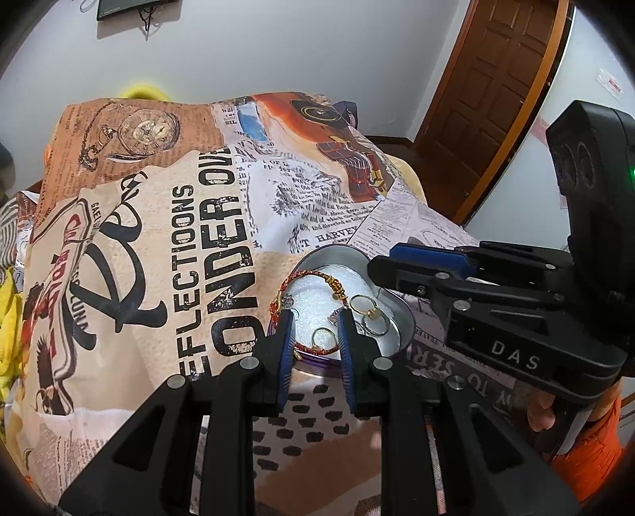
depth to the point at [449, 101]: 56.7 inches.
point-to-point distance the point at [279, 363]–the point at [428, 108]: 88.4 inches.
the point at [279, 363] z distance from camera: 3.1 inches.
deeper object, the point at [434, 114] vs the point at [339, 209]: The point at [434, 114].
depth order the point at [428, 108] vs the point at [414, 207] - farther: The point at [428, 108].
